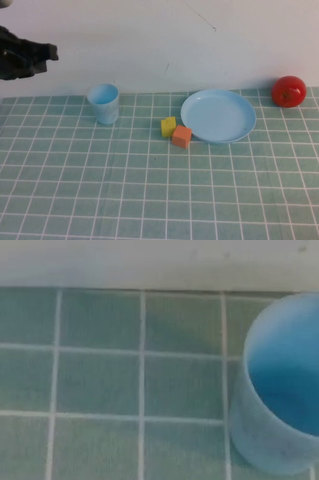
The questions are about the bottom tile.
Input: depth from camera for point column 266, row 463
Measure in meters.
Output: 0.421 meters
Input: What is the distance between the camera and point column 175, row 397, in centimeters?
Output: 45.5 centimeters
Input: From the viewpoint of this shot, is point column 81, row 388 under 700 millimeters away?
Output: yes
